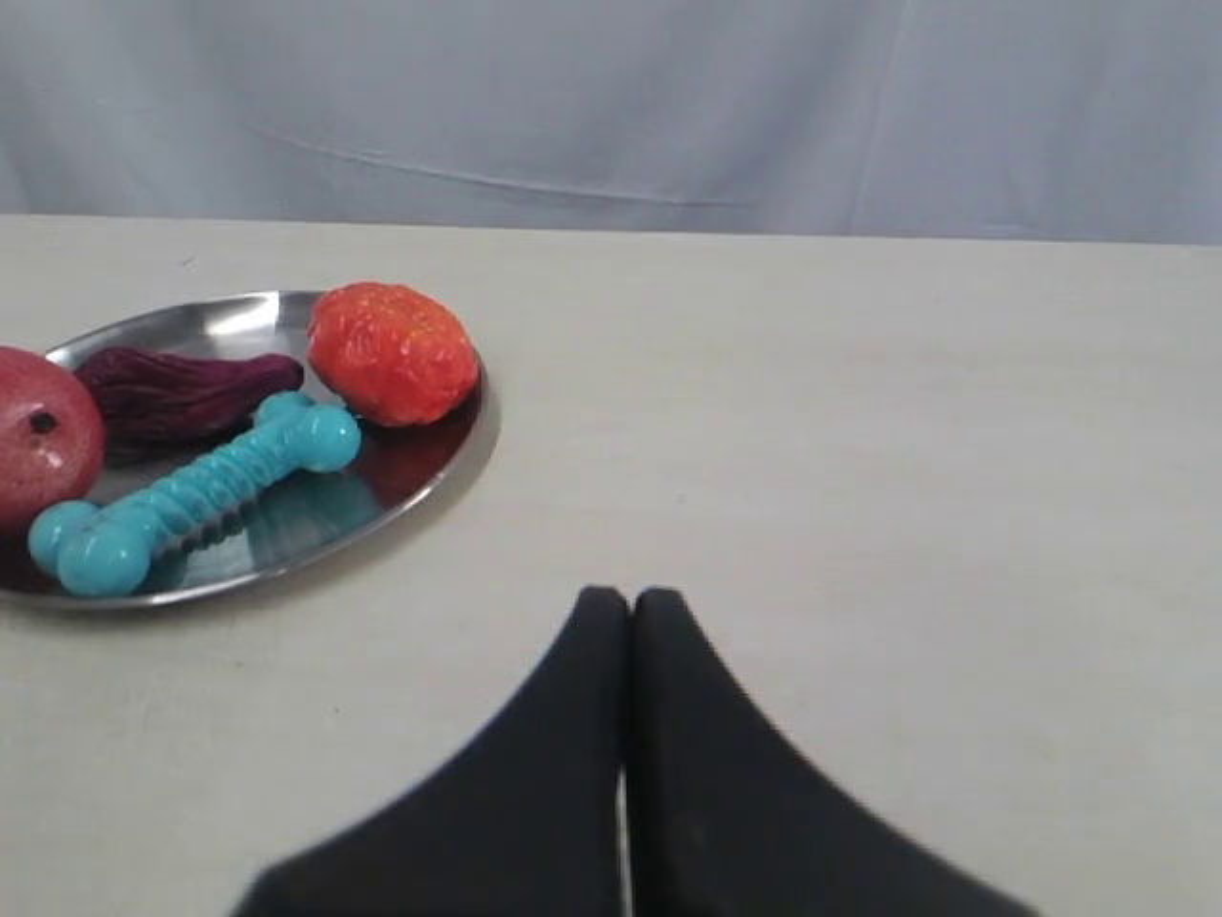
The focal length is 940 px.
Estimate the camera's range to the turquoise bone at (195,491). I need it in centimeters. 40.7 centimeters
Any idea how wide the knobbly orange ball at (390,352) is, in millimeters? 84 millimeters
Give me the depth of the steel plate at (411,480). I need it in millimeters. 438 millimeters
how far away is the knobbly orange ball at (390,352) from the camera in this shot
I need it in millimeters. 463 millimeters
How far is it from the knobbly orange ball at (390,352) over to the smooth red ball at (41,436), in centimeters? 15.1 centimeters
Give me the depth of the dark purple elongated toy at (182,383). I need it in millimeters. 461 millimeters
